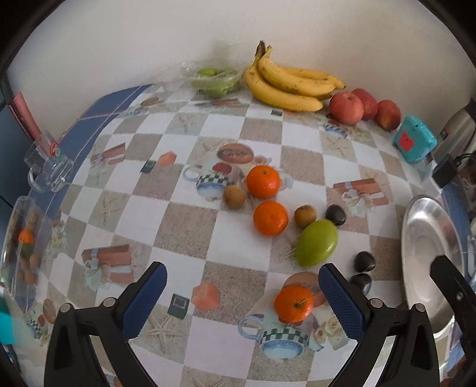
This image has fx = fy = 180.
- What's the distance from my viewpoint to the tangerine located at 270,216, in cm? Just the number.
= 17.8
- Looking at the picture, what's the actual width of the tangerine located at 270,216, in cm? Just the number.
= 3.6
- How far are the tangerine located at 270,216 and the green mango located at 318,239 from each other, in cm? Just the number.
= 5.3
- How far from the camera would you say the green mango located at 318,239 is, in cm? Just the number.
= 16.4
